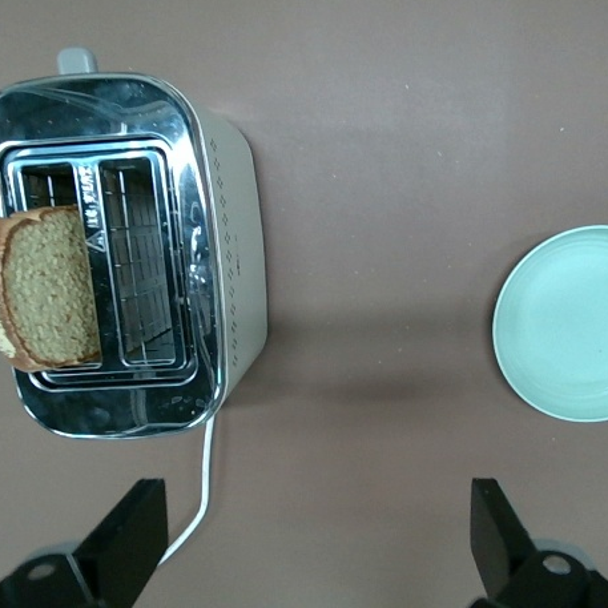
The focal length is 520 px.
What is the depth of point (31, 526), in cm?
57.8
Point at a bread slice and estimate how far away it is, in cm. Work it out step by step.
Location: (33, 276)
Edge pixels: (22, 212), (46, 368)
Span in the image = √((46 - 22)² + (368 - 212)²) = 158 px
True span ≈ 10.0 cm
Depth = focal length · true span / span in the image = 520 · 10.0 / 158 = 32.9 cm
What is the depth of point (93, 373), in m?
0.355
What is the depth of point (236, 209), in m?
0.406
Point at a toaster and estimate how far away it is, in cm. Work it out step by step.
Location: (157, 174)
Edge pixels: (101, 72), (152, 434)
Span in the image = √((152 - 101)² + (434 - 72)²) = 366 px
True span ≈ 24.4 cm
Depth = focal length · true span / span in the image = 520 · 24.4 / 366 = 34.7 cm
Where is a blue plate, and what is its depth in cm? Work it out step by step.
Location: (595, 309)
Edge pixels: (593, 226), (593, 421)
Span in the image = 421 - 226 = 195 px
True span ≈ 19.8 cm
Depth = focal length · true span / span in the image = 520 · 19.8 / 195 = 52.8 cm
